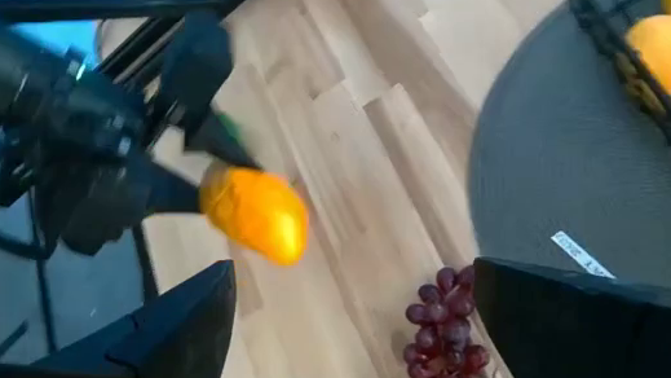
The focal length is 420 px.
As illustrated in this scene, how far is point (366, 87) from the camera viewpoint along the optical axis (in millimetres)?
428

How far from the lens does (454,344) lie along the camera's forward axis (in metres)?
0.311

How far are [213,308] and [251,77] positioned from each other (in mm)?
445

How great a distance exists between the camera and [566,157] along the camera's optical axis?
0.337 metres

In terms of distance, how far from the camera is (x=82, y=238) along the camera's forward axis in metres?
0.242

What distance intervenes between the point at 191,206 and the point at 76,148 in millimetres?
86

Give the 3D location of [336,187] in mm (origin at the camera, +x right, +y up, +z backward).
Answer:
(1, 2, -418)

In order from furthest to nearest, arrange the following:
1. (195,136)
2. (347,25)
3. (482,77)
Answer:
(347,25), (482,77), (195,136)

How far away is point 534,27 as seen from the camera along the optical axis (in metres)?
0.369

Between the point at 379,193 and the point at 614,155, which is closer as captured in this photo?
the point at 614,155

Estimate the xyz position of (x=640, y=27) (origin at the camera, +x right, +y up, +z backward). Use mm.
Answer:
(207, 109, -295)

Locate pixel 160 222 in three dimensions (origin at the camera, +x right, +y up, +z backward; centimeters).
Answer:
(-21.9, -4.1, -51.4)

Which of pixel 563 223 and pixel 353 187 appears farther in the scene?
pixel 353 187

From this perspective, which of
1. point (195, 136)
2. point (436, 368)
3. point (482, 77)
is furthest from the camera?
point (482, 77)

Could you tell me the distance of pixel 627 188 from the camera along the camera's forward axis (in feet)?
1.033

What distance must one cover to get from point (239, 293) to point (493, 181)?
27.5 cm

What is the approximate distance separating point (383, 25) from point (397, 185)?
0.169 m

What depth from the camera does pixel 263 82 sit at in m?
0.489

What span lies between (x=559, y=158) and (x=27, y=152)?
36.2 centimetres

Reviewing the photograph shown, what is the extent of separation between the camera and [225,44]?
23.4 centimetres

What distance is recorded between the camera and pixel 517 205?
344 millimetres

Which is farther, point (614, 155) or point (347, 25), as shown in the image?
point (347, 25)

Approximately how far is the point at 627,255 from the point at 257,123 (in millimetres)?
366
